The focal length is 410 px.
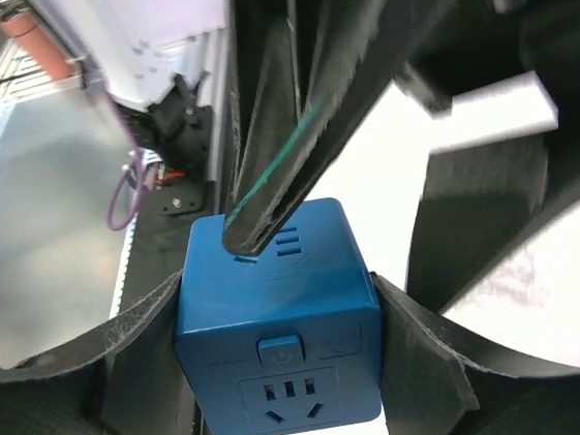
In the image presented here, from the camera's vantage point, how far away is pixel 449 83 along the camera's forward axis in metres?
0.153

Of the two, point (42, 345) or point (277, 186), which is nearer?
point (277, 186)

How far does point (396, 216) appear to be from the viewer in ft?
1.532

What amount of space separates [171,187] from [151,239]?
0.078 metres

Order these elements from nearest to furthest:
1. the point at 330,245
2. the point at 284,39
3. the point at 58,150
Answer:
the point at 284,39, the point at 330,245, the point at 58,150

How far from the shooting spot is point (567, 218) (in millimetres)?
413

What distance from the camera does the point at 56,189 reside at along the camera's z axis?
657mm

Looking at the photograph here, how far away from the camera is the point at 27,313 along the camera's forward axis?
539mm

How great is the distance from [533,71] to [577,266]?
0.340 meters

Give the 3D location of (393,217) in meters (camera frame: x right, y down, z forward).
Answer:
(0.119, 0.000, 0.467)

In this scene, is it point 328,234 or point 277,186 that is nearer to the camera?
point 277,186

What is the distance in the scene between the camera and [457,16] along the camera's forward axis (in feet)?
0.400

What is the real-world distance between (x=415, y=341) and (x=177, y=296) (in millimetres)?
70

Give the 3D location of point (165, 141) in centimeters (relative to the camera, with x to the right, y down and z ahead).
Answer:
(-16.0, -9.9, 52.4)

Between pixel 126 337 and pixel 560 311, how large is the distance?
0.408 m

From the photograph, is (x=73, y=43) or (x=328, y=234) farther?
(x=73, y=43)

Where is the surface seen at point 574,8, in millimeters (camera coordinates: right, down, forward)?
(80, -59, 115)

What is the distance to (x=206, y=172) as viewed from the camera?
1.882 ft

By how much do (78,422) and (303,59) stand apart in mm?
83

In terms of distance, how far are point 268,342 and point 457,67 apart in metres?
0.116

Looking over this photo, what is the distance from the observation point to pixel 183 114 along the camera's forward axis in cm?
52.8

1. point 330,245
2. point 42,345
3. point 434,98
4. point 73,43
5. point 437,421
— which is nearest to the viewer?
point 437,421

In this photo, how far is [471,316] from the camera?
1.277 feet
